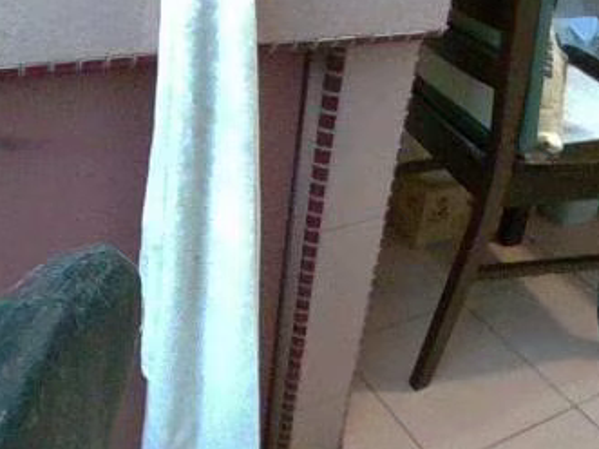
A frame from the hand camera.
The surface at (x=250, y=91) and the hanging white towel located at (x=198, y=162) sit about 69 mm from each other.
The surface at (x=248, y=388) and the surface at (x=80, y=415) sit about 597 mm from each other.
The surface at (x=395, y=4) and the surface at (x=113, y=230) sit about 327 mm from each other.
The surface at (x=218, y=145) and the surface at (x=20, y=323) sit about 480 mm from each other.
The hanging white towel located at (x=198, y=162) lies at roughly 555 mm from the camera.
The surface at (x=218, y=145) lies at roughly 548 mm from the camera.
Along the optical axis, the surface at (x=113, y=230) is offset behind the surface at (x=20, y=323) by 603 mm.
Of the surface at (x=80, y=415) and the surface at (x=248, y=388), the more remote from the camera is the surface at (x=248, y=388).
